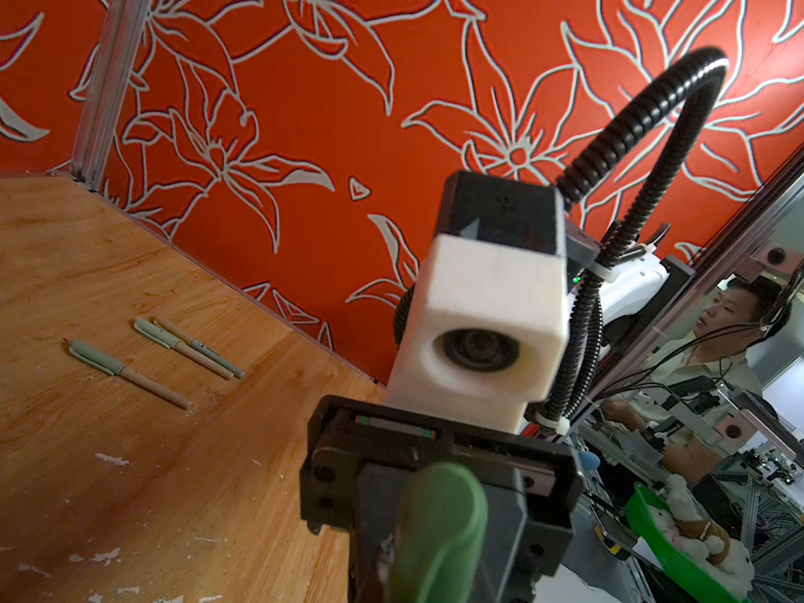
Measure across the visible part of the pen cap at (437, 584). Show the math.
Physical size ≈ 1.4 cm
Opposite edges: (389, 575), (471, 591)
Size in pixels = √((471 - 389)² + (591 - 575)²) = 84 px
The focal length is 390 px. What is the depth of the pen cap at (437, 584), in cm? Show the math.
Depth = focal length × physical size / size in pixels = 390 × 1.4 / 84 = 6.5 cm
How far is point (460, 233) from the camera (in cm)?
8.8
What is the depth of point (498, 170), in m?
0.680
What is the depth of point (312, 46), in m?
0.640
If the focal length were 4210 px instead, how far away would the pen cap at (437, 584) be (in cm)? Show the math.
Depth = focal length × physical size / size in pixels = 4210 × 1.4 / 84 = 70.2 cm
